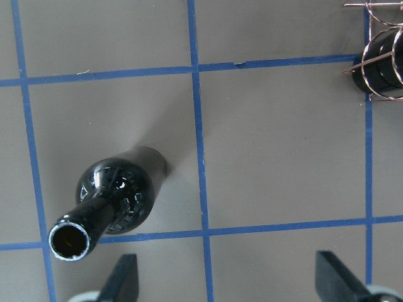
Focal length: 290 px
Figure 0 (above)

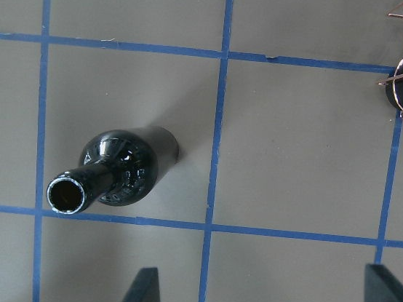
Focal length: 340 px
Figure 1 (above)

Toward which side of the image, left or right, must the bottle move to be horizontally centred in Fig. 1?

Right.

